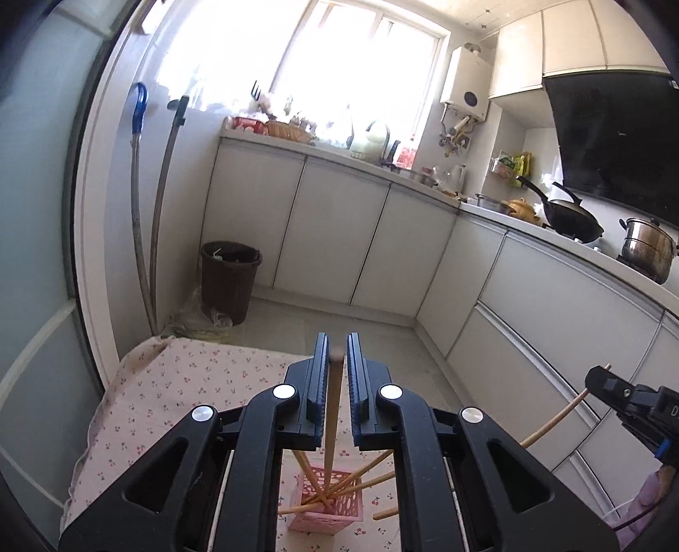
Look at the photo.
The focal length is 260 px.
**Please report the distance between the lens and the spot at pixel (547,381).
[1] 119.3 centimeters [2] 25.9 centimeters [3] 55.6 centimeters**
3

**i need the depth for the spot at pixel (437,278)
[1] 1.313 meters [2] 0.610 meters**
1

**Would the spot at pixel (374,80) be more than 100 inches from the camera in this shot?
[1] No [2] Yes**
1

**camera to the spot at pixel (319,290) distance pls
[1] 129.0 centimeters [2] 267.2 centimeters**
1

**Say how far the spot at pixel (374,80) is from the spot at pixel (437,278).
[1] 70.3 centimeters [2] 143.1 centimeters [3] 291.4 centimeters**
2

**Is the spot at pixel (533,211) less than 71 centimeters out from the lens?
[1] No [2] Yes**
1

